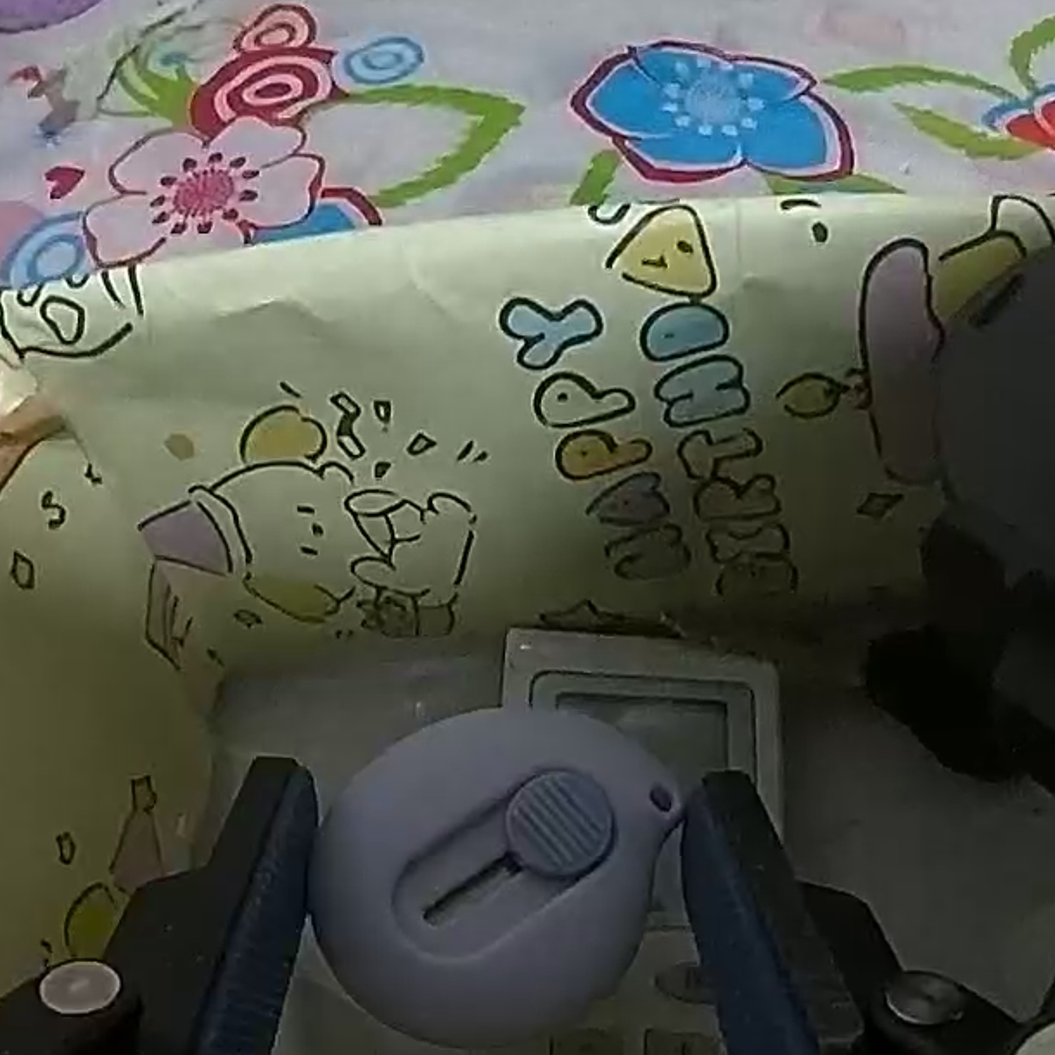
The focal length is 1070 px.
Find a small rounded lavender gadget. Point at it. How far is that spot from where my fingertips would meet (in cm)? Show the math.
Where the fingertips would meet: pixel (483, 791), depth ≈ 13.1 cm
Small rounded lavender gadget: pixel (490, 856), depth ≈ 11.4 cm
Forward = object depth − fingertip depth = 11.4 − 13.1 = -1.7 cm
Right of the fingertips ≈ 0.1 cm
Down from the fingertips ≈ 0.3 cm
Total distance = √(forward² + right² + down²) = √((-1.7)² + 0.1² + 0.3²) = 1.7 cm
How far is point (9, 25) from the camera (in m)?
0.363
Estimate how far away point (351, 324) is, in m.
0.121
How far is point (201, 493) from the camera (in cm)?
14.3
